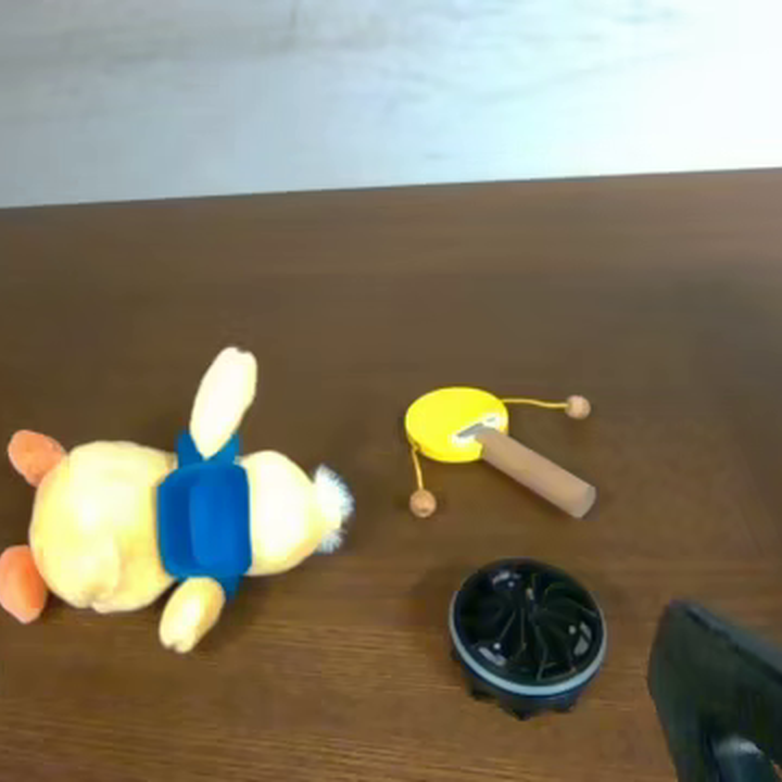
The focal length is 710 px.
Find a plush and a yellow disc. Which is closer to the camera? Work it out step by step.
Plush: at (187, 520), depth ≈ 26.1 cm
Yellow disc: at (448, 409), depth ≈ 34.8 cm
Comparison: 26.1 < 34.8
Closer to the camera: plush
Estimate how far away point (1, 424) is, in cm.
40.7
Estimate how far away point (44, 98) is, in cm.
61.9
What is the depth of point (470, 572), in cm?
28.7
